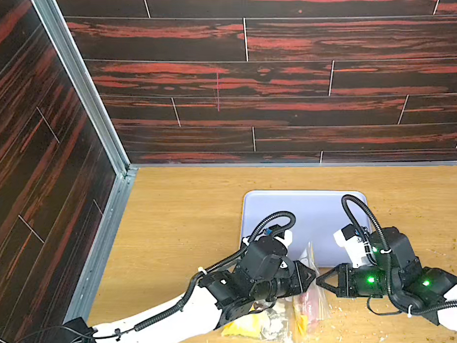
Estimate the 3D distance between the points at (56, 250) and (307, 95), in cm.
77.6
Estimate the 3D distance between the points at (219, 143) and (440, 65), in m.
0.679
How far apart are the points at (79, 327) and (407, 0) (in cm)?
90.5
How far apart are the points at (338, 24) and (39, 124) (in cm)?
73.9
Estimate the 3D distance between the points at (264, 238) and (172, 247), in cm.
48.1
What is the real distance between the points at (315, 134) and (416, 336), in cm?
64.8
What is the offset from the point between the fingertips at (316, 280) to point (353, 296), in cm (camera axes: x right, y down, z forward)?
6.0, 0.8, -10.0
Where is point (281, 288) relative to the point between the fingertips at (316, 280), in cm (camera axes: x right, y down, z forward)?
-7.7, -0.6, -10.1
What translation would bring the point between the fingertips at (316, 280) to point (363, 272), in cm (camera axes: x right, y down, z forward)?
8.3, -3.7, -9.2
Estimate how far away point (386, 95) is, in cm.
102.5
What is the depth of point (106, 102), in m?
1.069
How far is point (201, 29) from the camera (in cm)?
88.2
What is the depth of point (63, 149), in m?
0.928
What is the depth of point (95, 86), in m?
1.013
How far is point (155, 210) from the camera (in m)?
1.104
